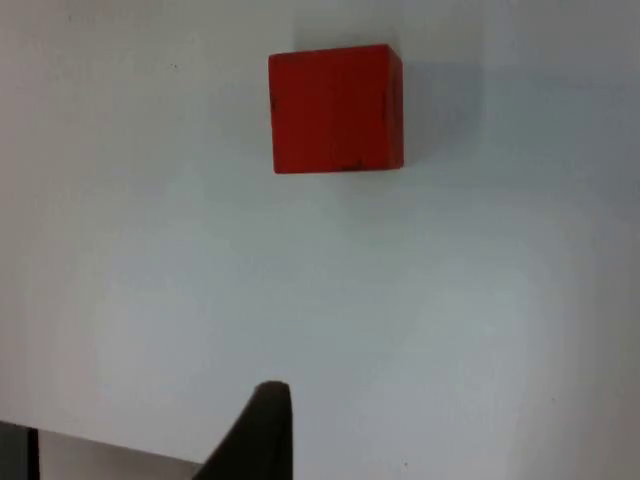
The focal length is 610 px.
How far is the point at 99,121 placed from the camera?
329 millimetres

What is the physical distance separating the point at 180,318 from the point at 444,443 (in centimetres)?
15.4

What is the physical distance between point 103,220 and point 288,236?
4.22 inches

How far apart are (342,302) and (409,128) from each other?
92 millimetres

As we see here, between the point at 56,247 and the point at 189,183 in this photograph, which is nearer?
the point at 189,183

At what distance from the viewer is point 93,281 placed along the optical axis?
34.6 centimetres

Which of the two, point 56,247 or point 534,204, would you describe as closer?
point 534,204

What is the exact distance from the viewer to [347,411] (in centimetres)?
31.7

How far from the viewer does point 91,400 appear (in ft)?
1.178

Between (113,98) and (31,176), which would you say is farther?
(31,176)

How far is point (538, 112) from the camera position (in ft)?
0.887

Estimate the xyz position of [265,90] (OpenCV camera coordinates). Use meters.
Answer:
(-0.026, -0.082, 0.302)

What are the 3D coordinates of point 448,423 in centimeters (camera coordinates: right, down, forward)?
(6.4, 8.3, 30.4)

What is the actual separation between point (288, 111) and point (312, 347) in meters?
0.126

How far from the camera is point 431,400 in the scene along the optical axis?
304 mm

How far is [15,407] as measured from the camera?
0.375m

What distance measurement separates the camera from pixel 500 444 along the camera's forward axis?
298 mm

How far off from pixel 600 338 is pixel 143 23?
0.269m

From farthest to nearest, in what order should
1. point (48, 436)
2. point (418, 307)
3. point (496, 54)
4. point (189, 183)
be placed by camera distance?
1. point (48, 436)
2. point (189, 183)
3. point (418, 307)
4. point (496, 54)

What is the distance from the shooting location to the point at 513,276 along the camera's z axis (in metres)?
0.284

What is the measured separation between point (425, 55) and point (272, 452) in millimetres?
232

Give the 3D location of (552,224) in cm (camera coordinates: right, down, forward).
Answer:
(10.5, -1.5, 27.6)

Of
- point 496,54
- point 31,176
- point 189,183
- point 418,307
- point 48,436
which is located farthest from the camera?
point 48,436
